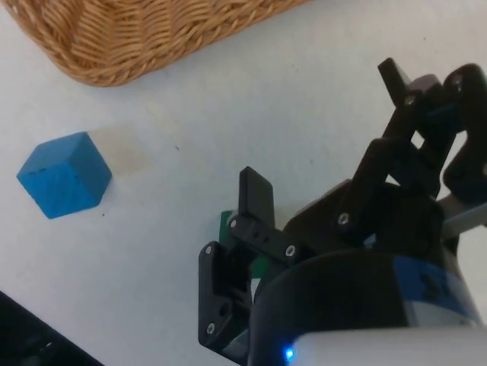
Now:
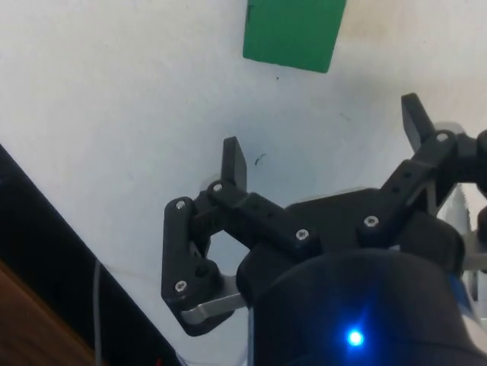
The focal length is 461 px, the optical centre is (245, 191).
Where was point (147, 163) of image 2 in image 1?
[184, 339]
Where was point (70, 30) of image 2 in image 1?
[121, 280]
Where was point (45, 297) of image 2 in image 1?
out of view
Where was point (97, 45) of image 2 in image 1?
[138, 283]
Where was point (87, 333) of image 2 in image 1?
out of view
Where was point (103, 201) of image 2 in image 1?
out of view
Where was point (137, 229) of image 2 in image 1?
out of view
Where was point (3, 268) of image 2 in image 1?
out of view
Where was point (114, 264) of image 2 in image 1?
out of view
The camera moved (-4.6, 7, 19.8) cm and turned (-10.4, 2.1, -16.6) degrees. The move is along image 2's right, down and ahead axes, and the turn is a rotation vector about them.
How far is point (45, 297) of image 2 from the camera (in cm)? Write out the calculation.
In image 1: out of view, so can't triangulate
Depth ≈ 69.9 cm
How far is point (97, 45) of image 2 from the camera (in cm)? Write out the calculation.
In image 1: (138, 283)
Lens distortion: small
With the camera's turn undone = (138, 283) rotated by (10.4, -2.1, 16.6) degrees = (112, 163)
Disparity in y = 163 − 45 = 118 px
Pixels from centre = 163 − 191 = -28 px
Depth = (focal length × move down − pixels from centre × move ahead) ÷ disparity = (461 × 7 − (-28) × 19.8) ÷ 118 = (3227 − (-554.4)) ÷ 118 = 3781.4 ÷ 118 = 32.0 cm
